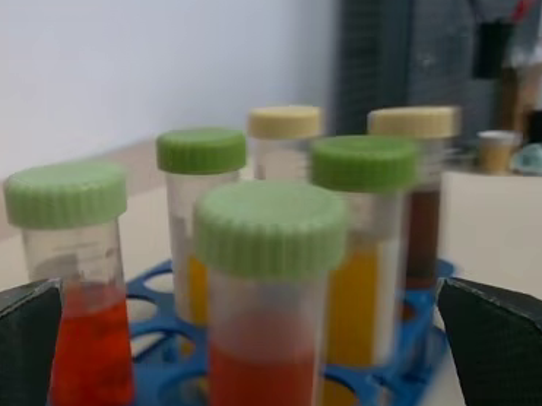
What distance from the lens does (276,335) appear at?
13.3 cm

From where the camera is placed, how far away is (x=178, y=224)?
0.22 metres

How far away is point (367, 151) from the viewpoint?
18.4 cm

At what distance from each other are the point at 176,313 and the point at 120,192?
0.08m

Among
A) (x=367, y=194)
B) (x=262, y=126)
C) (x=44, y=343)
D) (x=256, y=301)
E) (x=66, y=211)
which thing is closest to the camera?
(x=44, y=343)

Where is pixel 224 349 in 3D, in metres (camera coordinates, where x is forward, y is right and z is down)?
(0.137, -0.011, 0.035)

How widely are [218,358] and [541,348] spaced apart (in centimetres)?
8.2

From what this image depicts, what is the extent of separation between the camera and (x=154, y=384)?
0.617 feet

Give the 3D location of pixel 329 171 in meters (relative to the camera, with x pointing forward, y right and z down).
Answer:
(0.184, 0.018, -0.010)

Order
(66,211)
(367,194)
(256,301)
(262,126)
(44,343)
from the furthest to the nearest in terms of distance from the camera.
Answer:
(262,126) → (367,194) → (66,211) → (256,301) → (44,343)

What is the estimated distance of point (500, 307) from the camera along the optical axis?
0.278 feet

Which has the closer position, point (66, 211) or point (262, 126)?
point (66, 211)

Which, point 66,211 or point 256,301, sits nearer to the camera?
point 256,301

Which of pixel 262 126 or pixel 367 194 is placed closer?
pixel 367 194

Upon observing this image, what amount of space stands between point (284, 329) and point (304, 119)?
0.16m

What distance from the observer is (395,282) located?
197 mm

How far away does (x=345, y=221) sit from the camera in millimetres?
136

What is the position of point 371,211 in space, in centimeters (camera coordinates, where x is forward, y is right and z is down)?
(18.6, 3.1, 0.3)

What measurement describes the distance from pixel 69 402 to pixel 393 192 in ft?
0.40

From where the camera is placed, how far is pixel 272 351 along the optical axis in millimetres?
133

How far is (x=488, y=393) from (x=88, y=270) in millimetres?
113

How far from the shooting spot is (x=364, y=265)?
0.627 feet

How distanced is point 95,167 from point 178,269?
0.07 meters
